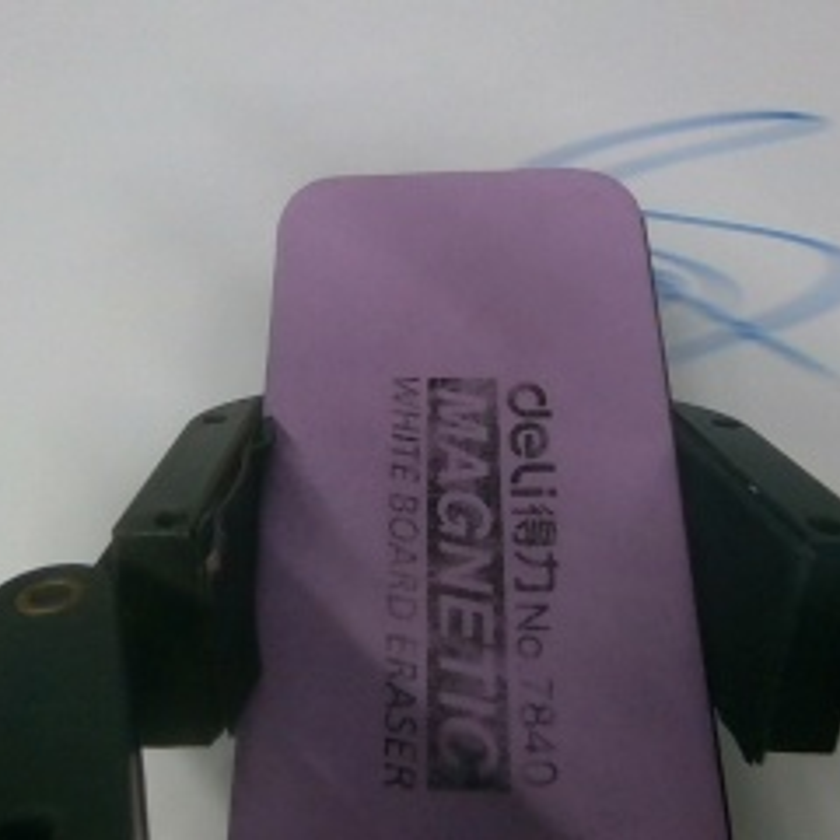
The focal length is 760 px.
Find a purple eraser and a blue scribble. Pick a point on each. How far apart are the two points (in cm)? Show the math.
Purple eraser: pixel (481, 708), depth ~ 7.4 cm
Blue scribble: pixel (698, 288), depth ~ 13.1 cm
Offset across the image ~ 6.8 cm
Depth offset = 13.1 - 7.4 = 5.7 cm
Distance = sqrt(offset across the image**2 + depth offset**2) = sqrt(6.8**2 + 5.7**2) = 8.9 cm
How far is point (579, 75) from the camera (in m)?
0.150
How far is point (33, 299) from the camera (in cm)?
13.9
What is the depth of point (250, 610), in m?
0.077
